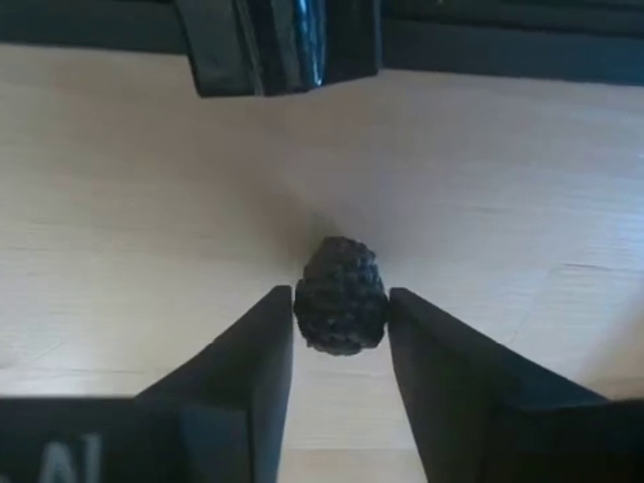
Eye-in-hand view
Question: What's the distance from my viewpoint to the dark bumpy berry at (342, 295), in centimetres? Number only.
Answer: 10.0

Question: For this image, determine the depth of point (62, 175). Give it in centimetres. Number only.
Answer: 9.3

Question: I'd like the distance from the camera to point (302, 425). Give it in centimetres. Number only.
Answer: 15.6

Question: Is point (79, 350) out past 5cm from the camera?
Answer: Yes

